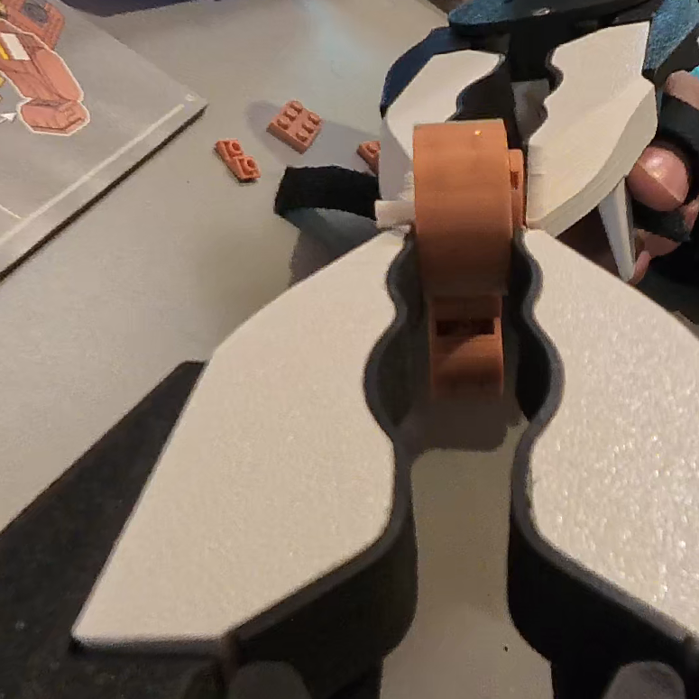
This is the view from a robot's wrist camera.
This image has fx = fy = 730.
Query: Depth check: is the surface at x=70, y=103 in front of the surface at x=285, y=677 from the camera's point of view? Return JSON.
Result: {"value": false}
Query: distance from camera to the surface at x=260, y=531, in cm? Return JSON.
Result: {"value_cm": 7.6}
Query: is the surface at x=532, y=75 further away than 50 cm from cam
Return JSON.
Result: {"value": false}
